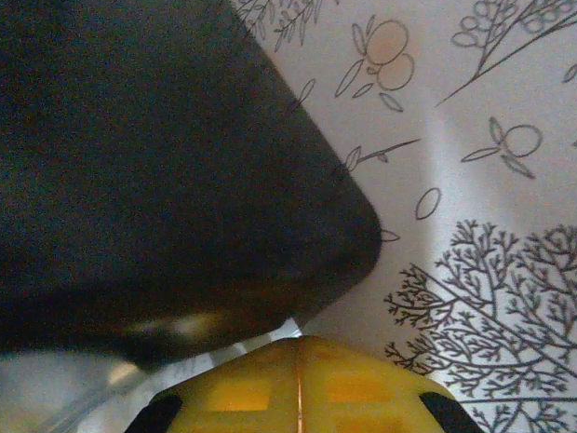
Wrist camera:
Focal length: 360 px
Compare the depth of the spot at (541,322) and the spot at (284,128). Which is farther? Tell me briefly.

The spot at (284,128) is the more distant one.

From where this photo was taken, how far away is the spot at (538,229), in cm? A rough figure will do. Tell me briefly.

The spot at (538,229) sits about 6 centimeters away.

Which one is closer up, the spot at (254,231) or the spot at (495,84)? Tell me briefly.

the spot at (495,84)

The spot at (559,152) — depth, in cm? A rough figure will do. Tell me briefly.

The depth is 6 centimeters.

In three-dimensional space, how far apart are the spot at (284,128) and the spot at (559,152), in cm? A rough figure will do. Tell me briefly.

6 centimeters or so.

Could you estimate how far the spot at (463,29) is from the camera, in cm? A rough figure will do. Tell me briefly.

That's 7 centimeters.

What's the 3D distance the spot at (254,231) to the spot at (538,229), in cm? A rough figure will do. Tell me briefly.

Roughly 7 centimeters in a straight line.

